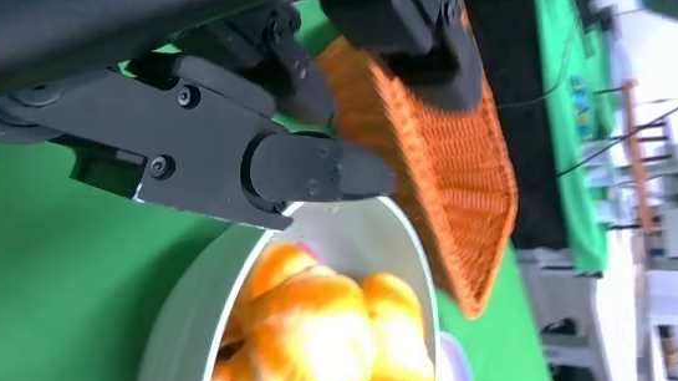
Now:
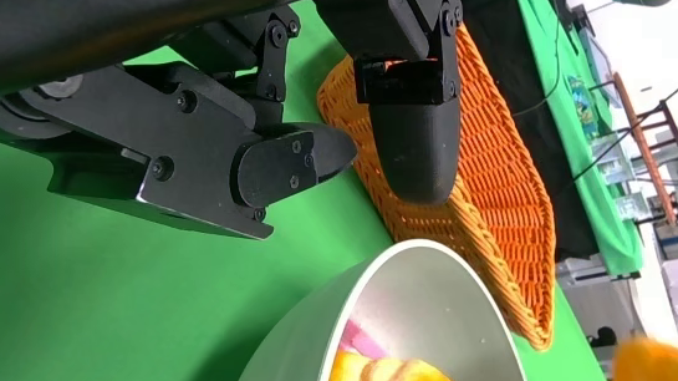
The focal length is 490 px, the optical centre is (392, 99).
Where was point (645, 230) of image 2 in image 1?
[622, 236]
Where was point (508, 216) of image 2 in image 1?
[471, 198]
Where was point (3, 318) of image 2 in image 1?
[29, 203]
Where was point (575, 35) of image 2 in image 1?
[596, 36]
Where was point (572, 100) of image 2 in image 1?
[571, 101]
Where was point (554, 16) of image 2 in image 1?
[570, 17]
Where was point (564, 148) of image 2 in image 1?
[552, 145]
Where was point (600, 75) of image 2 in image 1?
[613, 80]
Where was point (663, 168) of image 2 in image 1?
[654, 181]
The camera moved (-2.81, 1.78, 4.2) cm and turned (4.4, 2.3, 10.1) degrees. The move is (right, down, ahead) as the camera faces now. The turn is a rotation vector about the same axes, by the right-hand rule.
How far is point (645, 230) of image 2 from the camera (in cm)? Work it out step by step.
In image 1: (622, 236)
Lens distortion: small
With the camera's turn undone = (622, 236) rotated by (-4.4, -2.3, -10.1) degrees = (627, 233)
Shift in x = 627 - 645 = -18 px
Pixels from centre = 627 - 392 = 235 px
Depth = (focal length * move right - pixels from centre * move ahead) / shift = (490 * (-2.81) - 235 * 4.2) / (-18) = (-1376.9 - 987) / (-18) = -2363.9 / (-18) = 131.3 cm
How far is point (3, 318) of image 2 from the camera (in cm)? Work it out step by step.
In image 1: (29, 203)
Lens distortion: too large to triangulate
Depth: about 16.7 cm
